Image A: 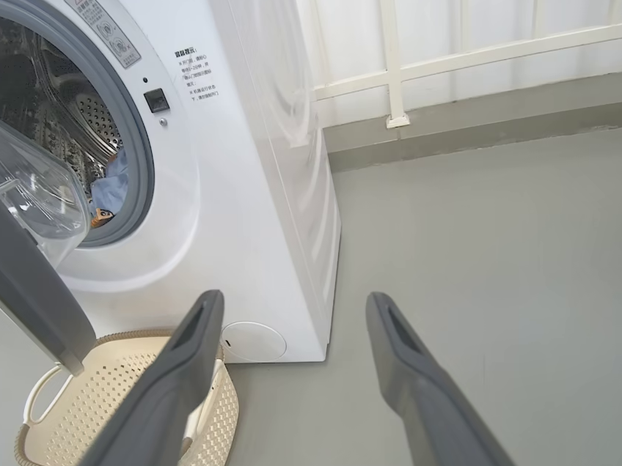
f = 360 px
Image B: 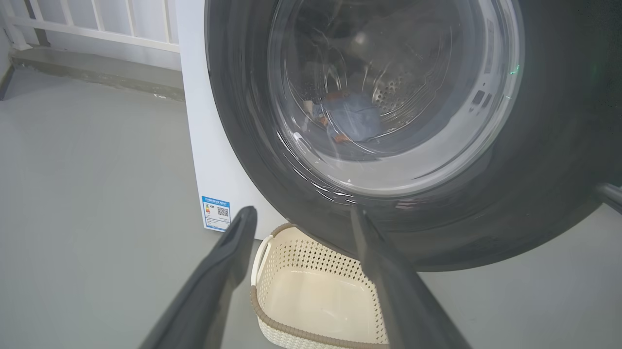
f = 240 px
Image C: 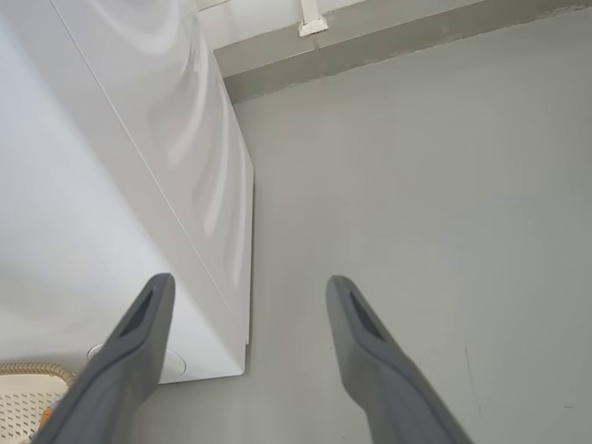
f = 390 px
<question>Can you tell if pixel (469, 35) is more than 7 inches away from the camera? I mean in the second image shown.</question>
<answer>yes</answer>
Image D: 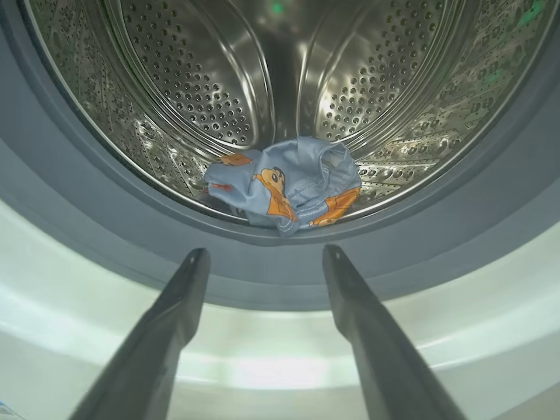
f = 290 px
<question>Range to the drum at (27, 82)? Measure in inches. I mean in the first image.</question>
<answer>Approximately 21.3 inches.</answer>
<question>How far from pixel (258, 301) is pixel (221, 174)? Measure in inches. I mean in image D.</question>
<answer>3.8 inches or so.</answer>
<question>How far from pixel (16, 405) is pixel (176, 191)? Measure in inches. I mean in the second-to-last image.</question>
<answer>About 13.0 inches apart.</answer>
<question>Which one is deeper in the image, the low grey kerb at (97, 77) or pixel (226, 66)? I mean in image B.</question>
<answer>It would be the low grey kerb at (97, 77).</answer>
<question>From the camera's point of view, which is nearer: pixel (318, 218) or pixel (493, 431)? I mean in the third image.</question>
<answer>Pixel (493, 431) is closer to the camera.</answer>
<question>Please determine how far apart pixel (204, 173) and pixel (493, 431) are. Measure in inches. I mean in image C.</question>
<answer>Best guess: 14.4 inches.</answer>
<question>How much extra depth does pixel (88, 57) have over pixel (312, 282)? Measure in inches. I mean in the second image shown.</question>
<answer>Approximately 23.7 inches.</answer>
